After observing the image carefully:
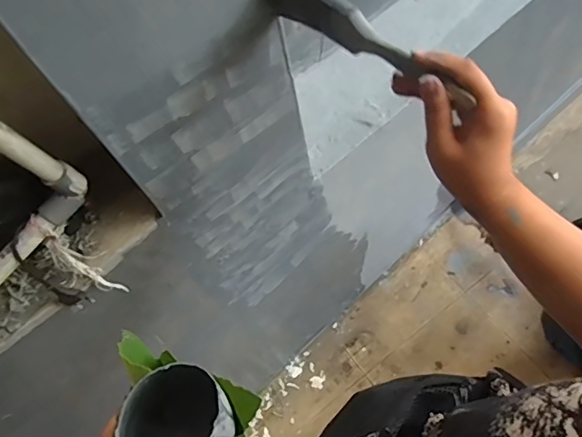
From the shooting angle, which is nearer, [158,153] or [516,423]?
[516,423]

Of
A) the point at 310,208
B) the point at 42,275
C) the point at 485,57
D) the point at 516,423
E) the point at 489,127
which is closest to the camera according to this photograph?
the point at 516,423

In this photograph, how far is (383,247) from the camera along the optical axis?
153.1 centimetres

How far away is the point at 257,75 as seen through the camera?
22.13 inches

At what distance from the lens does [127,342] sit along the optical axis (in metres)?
0.396

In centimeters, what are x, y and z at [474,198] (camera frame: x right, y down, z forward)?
(16.1, -1.7, 42.1)

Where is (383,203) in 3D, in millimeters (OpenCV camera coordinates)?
(286, -46, 1509)

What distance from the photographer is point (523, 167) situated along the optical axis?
1.609 metres

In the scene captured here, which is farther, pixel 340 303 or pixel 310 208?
pixel 340 303

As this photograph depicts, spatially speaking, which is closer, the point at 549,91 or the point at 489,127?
the point at 489,127

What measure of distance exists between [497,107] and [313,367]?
3.902 feet

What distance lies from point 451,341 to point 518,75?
0.836 meters

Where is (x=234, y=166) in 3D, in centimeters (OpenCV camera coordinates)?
(-7.4, -6.8, 65.7)

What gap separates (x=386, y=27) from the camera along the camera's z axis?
3.012ft

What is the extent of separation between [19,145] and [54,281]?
204 millimetres

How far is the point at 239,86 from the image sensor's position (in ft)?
1.819

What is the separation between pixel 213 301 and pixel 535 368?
99.2cm

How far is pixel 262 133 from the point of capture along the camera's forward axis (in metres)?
0.648

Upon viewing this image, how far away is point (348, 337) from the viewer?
1.467 metres

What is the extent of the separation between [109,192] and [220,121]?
17.6cm

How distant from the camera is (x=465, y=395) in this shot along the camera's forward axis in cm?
42.3

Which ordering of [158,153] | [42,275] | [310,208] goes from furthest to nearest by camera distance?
[310,208] > [42,275] > [158,153]

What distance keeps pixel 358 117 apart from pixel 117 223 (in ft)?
1.481
